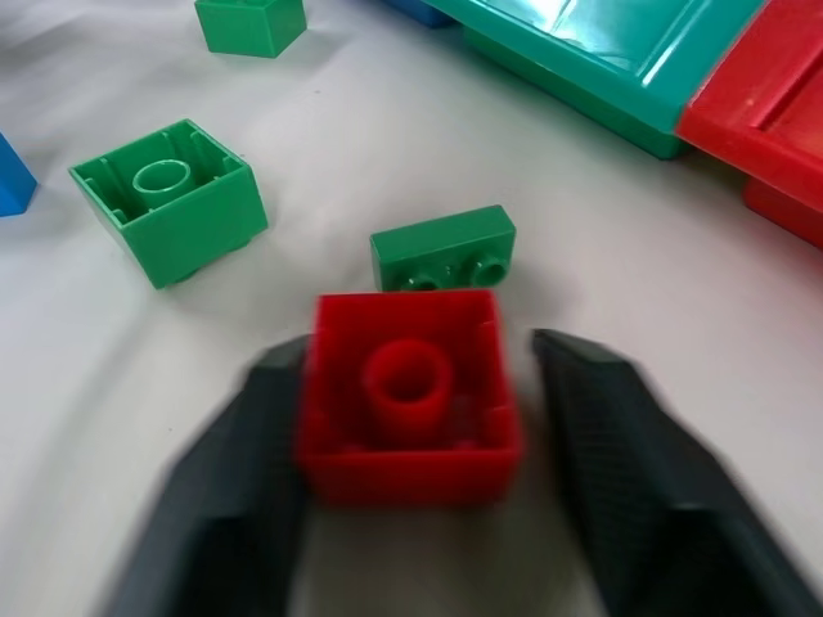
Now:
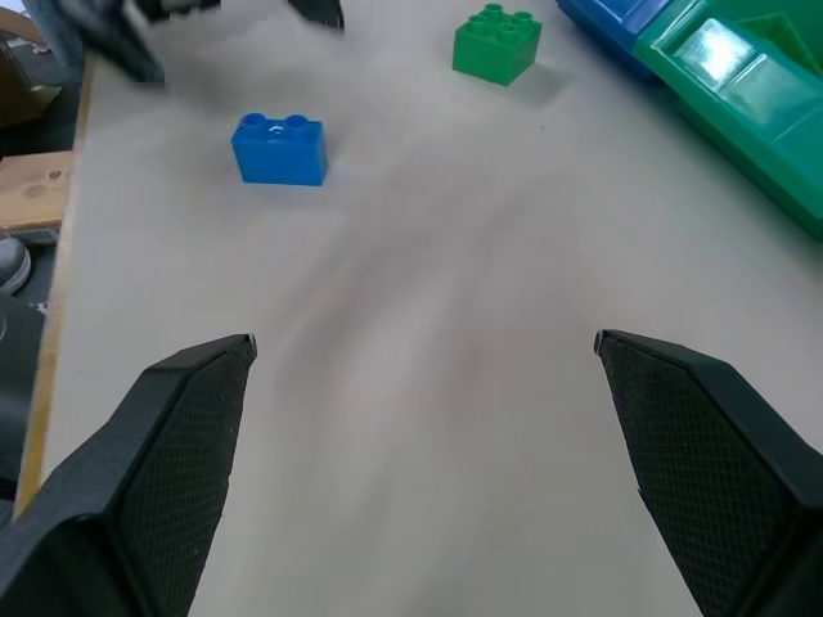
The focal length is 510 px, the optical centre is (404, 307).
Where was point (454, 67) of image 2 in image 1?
[210, 49]
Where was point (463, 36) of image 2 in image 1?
[206, 8]
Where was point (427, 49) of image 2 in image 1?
[177, 37]
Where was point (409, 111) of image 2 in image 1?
[155, 105]
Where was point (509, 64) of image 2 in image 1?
[269, 31]
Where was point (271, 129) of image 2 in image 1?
out of view
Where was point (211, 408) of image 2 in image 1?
on the gripper
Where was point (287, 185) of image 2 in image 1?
out of view
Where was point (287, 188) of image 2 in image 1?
out of view
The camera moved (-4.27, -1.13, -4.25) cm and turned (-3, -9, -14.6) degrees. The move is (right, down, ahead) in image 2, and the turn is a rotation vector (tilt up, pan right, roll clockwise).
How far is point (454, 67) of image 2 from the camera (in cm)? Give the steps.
Match in image 1: (210, 49)
Lens distortion: small
Without the rotation = (210, 49) rotated by (3, 9, 14.6) degrees = (365, -6)
Disparity in x = 365 - 454 = -89 px
Pixels from centre = 365 - 404 = -39 px
Depth = (focal length · move right - pixels from centre · move ahead) / disparity = (510 · (-4.27) - (-39) · (-4.25)) / (-89) = (-2177.7 - 165.75) / (-89) = -2343.45 / (-89) = 26.3 cm
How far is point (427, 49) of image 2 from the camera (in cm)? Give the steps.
Match in image 1: (177, 37)
Lens distortion: small
Without the rotation = (177, 37) rotated by (3, 9, 14.6) degrees = (337, -23)
Disparity in x = 337 - 427 = -90 px
Pixels from centre = 337 - 404 = -67 px
Depth = (focal length · move right - pixels from centre · move ahead) / disparity = (510 · (-4.27) - (-67) · (-4.25)) / (-90) = (-2177.7 - 284.75) / (-90) = -2462.45 / (-90) = 27.4 cm
